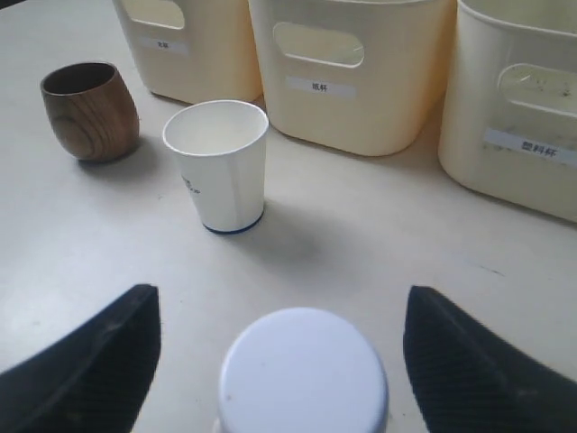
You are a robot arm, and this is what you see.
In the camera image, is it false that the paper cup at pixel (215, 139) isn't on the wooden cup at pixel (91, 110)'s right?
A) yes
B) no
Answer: A
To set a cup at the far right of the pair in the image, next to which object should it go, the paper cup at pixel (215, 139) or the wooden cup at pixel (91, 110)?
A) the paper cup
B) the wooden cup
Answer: A
